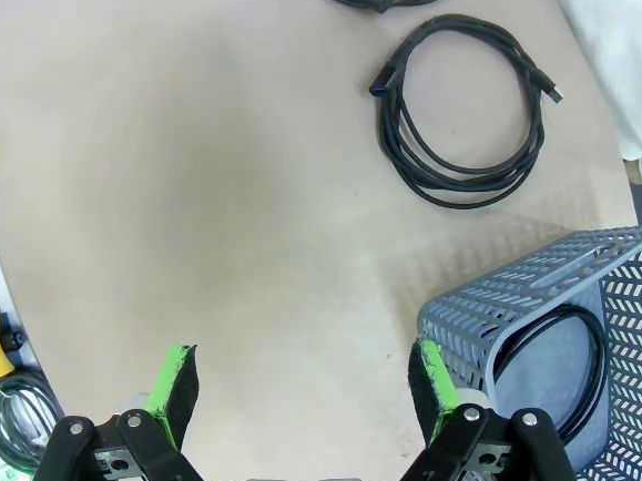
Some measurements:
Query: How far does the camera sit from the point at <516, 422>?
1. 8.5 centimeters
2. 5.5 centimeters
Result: 1
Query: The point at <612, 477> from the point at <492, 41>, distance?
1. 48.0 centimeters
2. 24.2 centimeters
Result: 1
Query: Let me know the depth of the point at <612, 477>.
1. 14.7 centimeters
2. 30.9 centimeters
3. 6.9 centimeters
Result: 2
